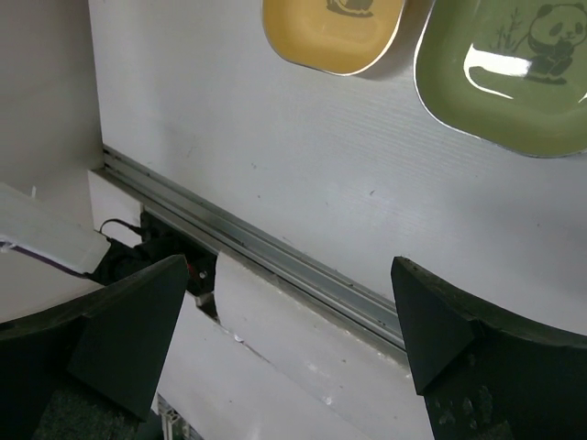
**Question:** With 90 millimeters more along my pointing direction, would I still be short of the green plate near (500, 68)? Write 1 for yes and 0 for no.
**Answer:** 1

**Question:** Tell me the distance from the viewpoint to the yellow plate near (339, 37). Report lengths in mm. Number only.
**Answer:** 334

